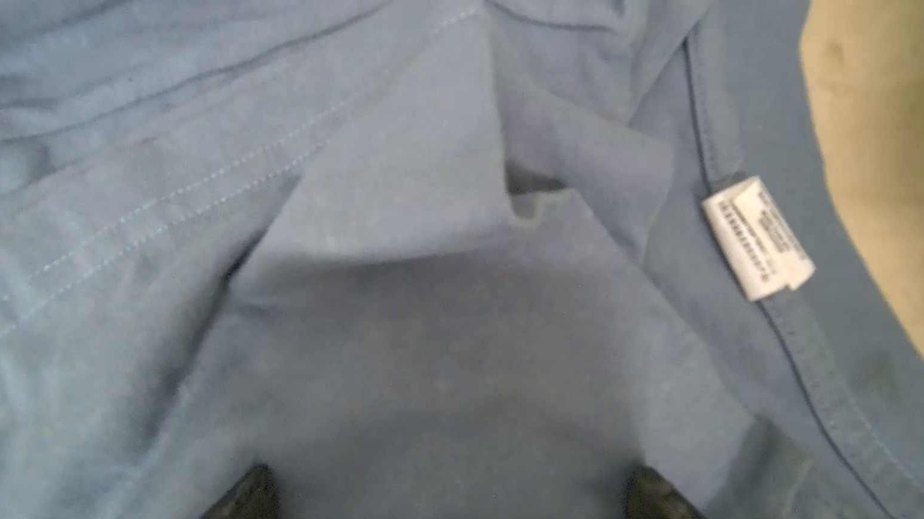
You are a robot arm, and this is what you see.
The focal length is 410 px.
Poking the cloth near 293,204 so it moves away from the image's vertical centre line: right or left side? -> right
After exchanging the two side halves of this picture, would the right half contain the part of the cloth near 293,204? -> yes
